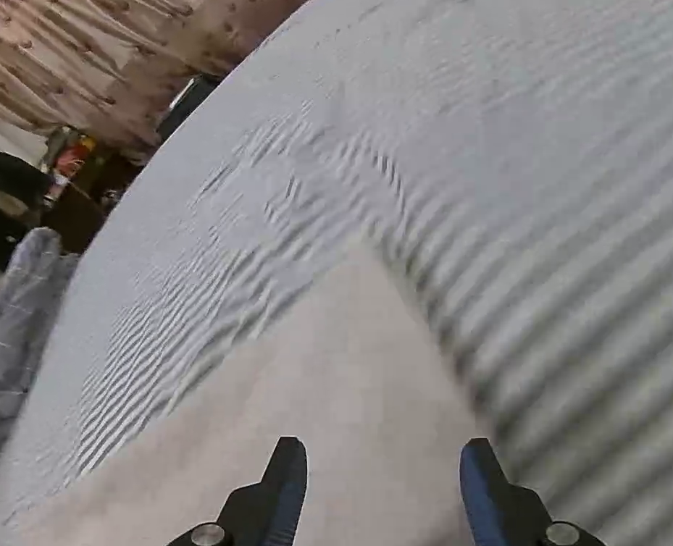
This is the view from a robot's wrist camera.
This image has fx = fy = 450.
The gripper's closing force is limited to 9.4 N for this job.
- Which one's nearer, the surface at <382, 330> or the surface at <311, 82>? Use a full sentence.
- Looking at the surface at <382, 330> and the surface at <311, 82>, the camera sits closer to the surface at <382, 330>.
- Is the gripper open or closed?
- The gripper is open.
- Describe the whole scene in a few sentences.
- A pale, ribbed fabric surface fills most of the view, with a plain beige cloth lying on it and two dark gripper fingers at the bottom edge. In the upper left there is a patterned, pinkish-brown curtain, with some dark and colourful clutter below it. A grey bundle of fabric with a light line pattern sits at the left edge.
- Which is further off, the point @ <309, 423> or the surface at <390, 531>? Use a full sentence.
- Out of the point @ <309, 423> and the surface at <390, 531>, the one further from the camera is the point @ <309, 423>.
- Is the surface at <166, 182> more than 18 in from where the picture was taken? Return a boolean.
- True
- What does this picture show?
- It shows a gripper over a beige cloth lying on a pale, ribbed fabric surface, with a curtain and some clutter in the background.
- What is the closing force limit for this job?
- The closing force limit is 9.4 N.
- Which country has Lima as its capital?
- Lima is the capital of Peru.
